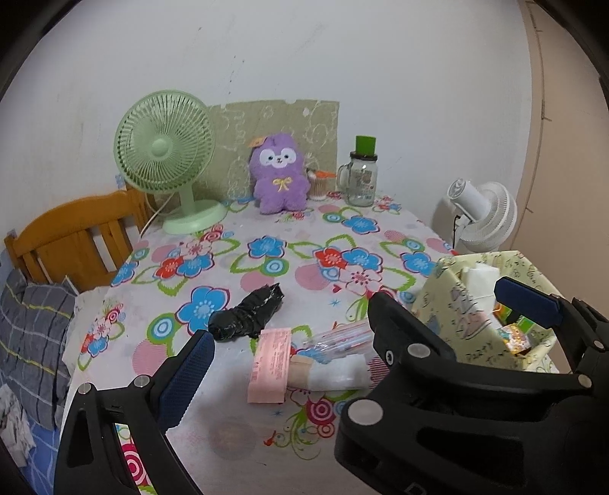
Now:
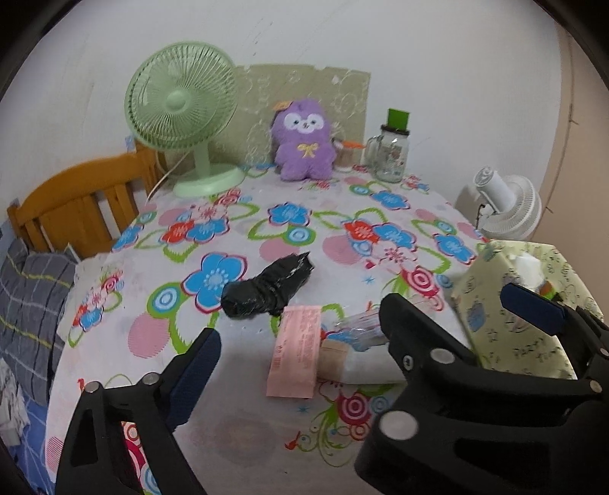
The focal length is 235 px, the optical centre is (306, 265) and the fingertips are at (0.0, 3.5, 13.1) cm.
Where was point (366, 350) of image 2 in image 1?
[329, 362]
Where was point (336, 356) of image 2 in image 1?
[303, 369]
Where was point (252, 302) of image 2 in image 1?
[232, 327]
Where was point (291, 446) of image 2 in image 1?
[268, 443]
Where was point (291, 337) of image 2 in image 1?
[266, 354]
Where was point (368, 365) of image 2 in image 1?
[330, 375]
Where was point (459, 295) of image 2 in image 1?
[418, 309]
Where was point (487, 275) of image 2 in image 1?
[438, 291]
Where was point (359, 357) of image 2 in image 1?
[323, 368]
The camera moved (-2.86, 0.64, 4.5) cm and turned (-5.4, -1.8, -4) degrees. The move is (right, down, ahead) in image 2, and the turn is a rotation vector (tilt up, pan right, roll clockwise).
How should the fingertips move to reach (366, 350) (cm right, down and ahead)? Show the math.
Match in image 1: (329, 362)
Lens distortion: too large to triangulate
Estimated depth: about 19.1 cm
Right of the camera: about 5.2 cm
Down from the camera: about 7.3 cm
Offset = (right, down, depth) - fingertips = (5.2, 7.3, 19.1) - (0.0, 3.5, 13.1) = (5.2, 3.8, 6.0) cm
Between the fingers? no
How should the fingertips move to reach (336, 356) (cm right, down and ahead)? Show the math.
Match in image 1: (303, 369)
Lens distortion: too large to triangulate
Estimated depth: about 18.3 cm
Right of the camera: about 2.5 cm
Down from the camera: about 7.5 cm
Offset = (right, down, depth) - fingertips = (2.5, 7.5, 18.3) - (0.0, 3.5, 13.1) = (2.5, 4.0, 5.2) cm
Between the fingers? no
